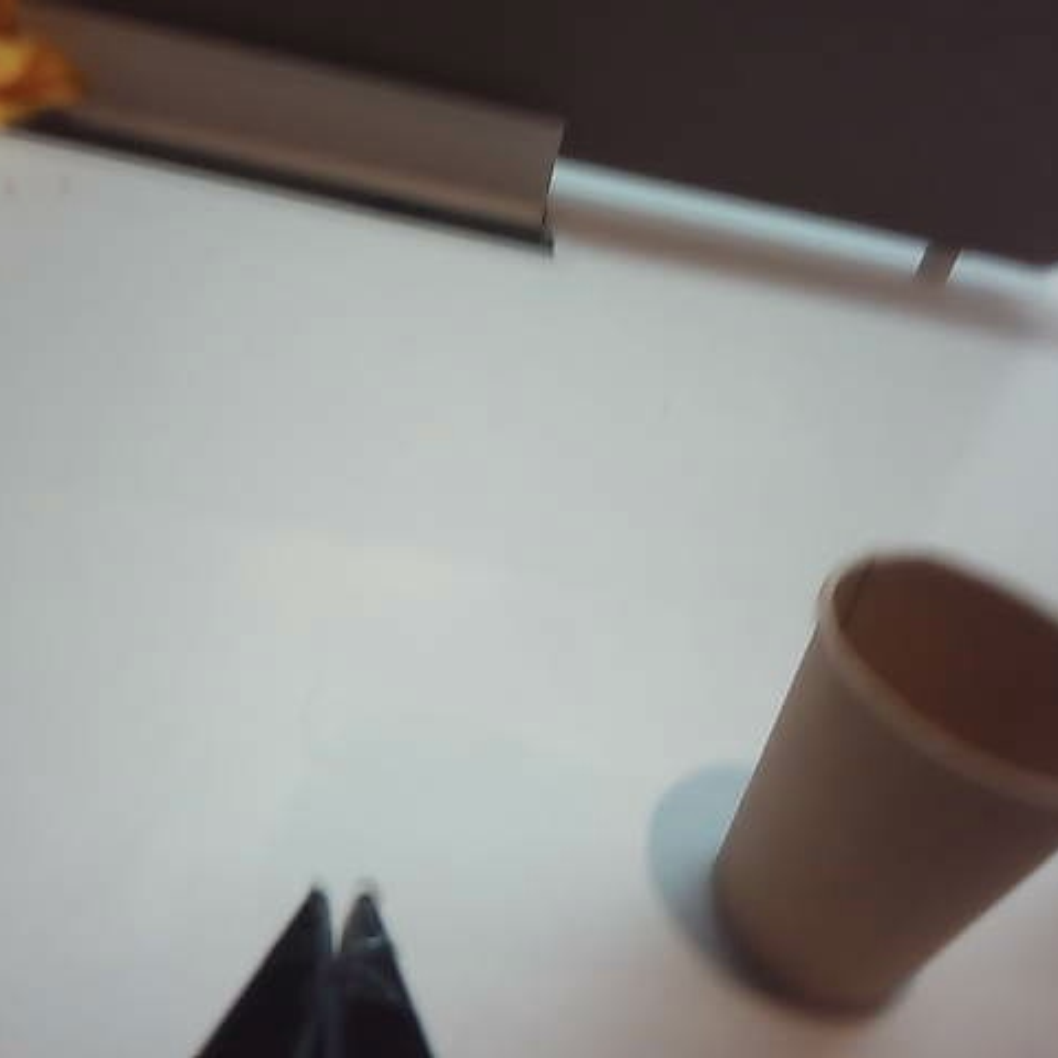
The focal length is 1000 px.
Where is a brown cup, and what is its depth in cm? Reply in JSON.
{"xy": [911, 781], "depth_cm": 20.2}
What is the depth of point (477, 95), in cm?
70.5
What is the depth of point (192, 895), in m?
0.24
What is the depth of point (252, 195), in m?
0.62
